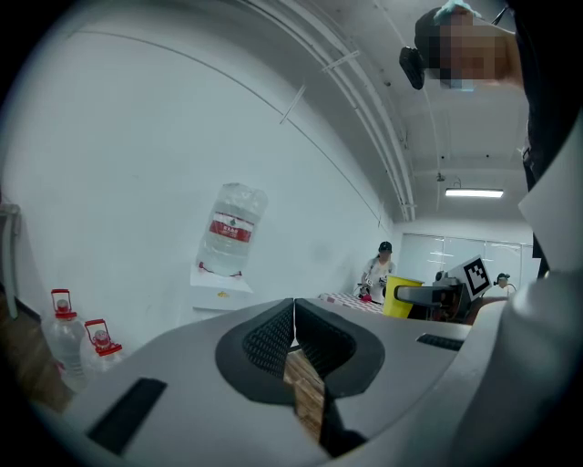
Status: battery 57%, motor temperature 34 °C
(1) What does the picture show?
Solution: A fisheye view past dark gripper fingers shows a white room with large clear water bottles, a yellow container and several people.
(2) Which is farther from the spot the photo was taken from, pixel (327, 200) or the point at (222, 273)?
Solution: pixel (327, 200)
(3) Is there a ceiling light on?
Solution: Yes, it's on.
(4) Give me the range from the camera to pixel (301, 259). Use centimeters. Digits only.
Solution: 112.8
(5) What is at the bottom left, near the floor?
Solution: Clear plastic bottles with red caps and handles are there.
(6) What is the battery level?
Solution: 57%
